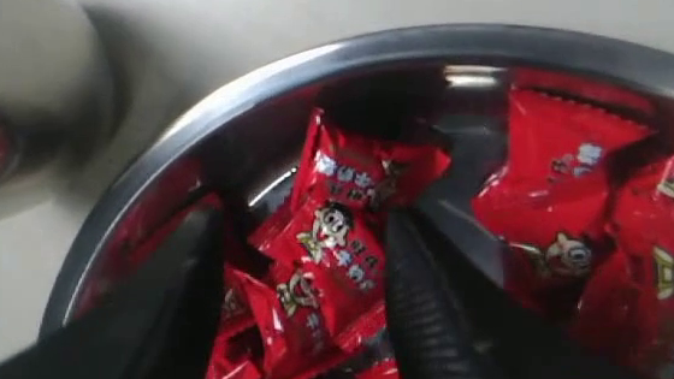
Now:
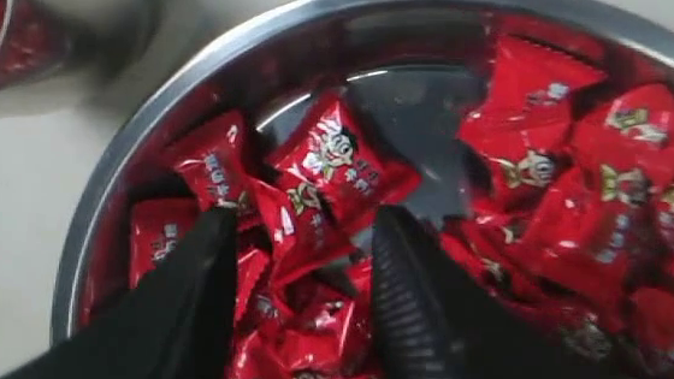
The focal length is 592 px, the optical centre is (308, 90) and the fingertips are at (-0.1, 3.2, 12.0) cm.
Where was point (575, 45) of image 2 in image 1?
[609, 96]
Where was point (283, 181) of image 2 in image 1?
[272, 273]
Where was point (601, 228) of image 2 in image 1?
[658, 335]
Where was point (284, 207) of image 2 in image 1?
[274, 308]
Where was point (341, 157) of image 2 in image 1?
[334, 236]
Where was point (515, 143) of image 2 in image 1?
[541, 224]
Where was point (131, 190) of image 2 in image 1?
[105, 290]
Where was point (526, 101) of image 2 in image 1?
[551, 169]
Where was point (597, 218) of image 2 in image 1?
[653, 322]
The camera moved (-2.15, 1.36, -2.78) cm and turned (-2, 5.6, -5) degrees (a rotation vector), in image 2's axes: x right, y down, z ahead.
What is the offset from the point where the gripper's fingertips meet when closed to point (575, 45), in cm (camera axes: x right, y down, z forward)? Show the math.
In image 1: (609, 96)
Lens distortion: small
Without the rotation = (609, 96) rotated by (2, -5.6, 5) degrees = (539, 98)
Parallax in y = 98 - 45 = 53 px
Pixels from centre = 98 - 90 = 8 px
Depth = (focal length * move down - pixels from centre * move ahead) / parallax = (592 * 1.36 - 8 * (-2.78)) / 53 = (805.12 - (-22.24)) / 53 = 827.36 / 53 = 15.6 cm
Right of the camera = (x - centre x) * depth / focal length = (575 - 308) * 15.6 / 592 = 7.0 cm
Down from the camera = (y - centre y) * depth / focal length = (45 - 90) * 15.6 / 592 = -1.2 cm
Offset = (right, down, depth) - fingertips = (7.0, -1.2, 15.6) - (-0.1, 3.2, 12.0) = (7.1, -4.4, 3.6) cm
Between the fingers? no
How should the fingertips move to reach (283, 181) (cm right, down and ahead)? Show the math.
In image 1: (272, 273)
Lens distortion: small
Without the rotation = (272, 273) rotated by (2, -5.6, 5) degrees = (199, 246)
Parallax in x = 199 - 283 = -84 px
Pixels from centre = 199 - 308 = -109 px
Depth = (focal length * move right - pixels from centre * move ahead) / parallax = (592 * (-2.15) - (-109) * (-2.78)) / (-84) = (-1272.8 - 303.02) / (-84) = -1575.82 / (-84) = 18.8 cm
Right of the camera = (x - centre x) * depth / focal length = (283 - 308) * 18.8 / 592 = -0.8 cm
Down from the camera = (y - centre y) * depth / focal length = (181 - 90) * 18.8 / 592 = 2.9 cm
Offset = (right, down, depth) - fingertips = (-0.8, 2.9, 18.8) - (-0.1, 3.2, 12.0) = (-0.7, -0.3, 6.8) cm
Between the fingers? no
